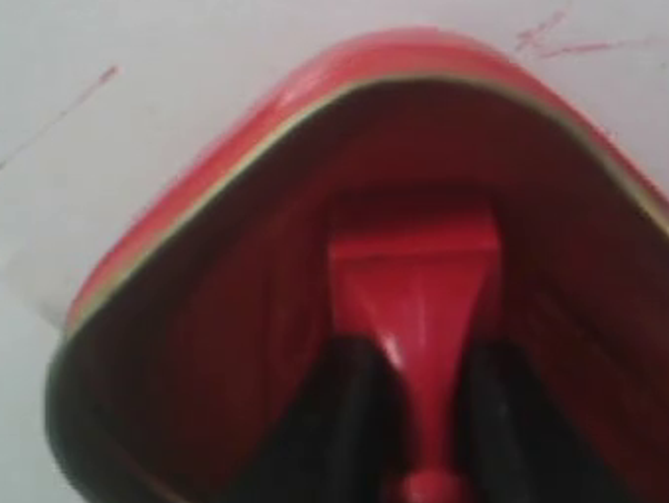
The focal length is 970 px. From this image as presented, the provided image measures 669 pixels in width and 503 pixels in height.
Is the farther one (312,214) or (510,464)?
(312,214)

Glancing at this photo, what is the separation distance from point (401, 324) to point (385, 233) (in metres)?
0.014

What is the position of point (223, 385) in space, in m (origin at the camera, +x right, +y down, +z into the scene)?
(-0.016, 0.020, 0.147)

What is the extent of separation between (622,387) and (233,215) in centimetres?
6.4

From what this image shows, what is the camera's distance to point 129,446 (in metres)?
0.152

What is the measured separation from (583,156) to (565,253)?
0.048 ft

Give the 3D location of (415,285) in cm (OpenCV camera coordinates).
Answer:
(0.9, 0.4, 10.8)

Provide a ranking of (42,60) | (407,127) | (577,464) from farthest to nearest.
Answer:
(42,60) → (407,127) → (577,464)

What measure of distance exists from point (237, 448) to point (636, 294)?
0.211 ft

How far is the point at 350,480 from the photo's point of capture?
0.294ft

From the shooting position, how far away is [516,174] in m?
0.137

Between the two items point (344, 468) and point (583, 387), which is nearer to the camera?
point (344, 468)

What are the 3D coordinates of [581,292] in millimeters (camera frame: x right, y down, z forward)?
(37, 6, 143)

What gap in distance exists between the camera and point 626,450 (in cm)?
15.1

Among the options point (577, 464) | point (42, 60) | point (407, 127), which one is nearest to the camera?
point (577, 464)

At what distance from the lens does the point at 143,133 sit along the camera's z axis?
0.548 ft

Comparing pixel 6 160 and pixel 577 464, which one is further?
pixel 6 160

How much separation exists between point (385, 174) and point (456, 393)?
1.68 inches

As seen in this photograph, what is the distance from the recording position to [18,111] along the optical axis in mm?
169

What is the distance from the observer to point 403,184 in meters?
0.136

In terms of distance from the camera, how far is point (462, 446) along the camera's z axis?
0.333ft

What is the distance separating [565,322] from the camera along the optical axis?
14.4 centimetres

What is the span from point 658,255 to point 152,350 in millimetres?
76
